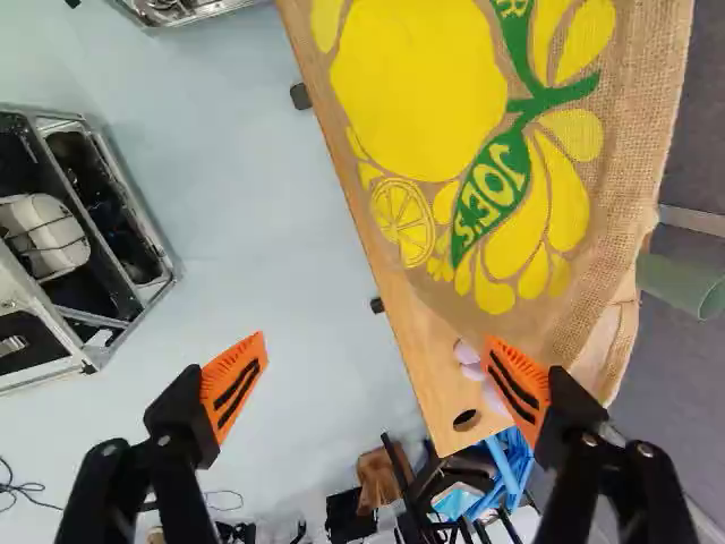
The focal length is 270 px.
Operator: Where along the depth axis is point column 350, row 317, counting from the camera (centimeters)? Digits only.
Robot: 130.0
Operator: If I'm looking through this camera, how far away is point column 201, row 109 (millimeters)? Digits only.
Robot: 834
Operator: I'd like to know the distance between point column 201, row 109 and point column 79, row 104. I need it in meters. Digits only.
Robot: 0.329
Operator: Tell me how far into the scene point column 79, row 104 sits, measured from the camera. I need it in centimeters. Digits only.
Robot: 75.7
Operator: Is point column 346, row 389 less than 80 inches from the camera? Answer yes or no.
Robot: yes
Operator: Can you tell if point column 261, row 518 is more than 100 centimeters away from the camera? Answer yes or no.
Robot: yes
